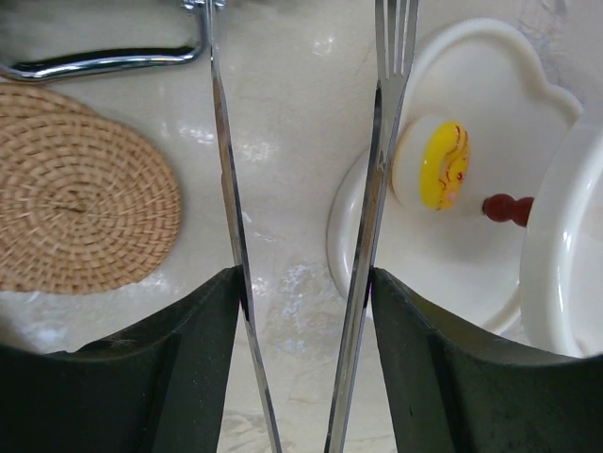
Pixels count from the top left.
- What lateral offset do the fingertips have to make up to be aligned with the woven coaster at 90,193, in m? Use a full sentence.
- Taken left-right from the claw, the woven coaster at 90,193 is located 0.112 m to the left.
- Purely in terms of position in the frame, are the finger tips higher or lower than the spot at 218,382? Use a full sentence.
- The finger tips are higher in the frame.
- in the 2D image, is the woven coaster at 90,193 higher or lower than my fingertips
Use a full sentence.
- The woven coaster at 90,193 is higher in the 2D image.
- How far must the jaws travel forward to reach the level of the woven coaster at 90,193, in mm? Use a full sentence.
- The approach depth from the fingertips to the woven coaster at 90,193 is about 56 mm.
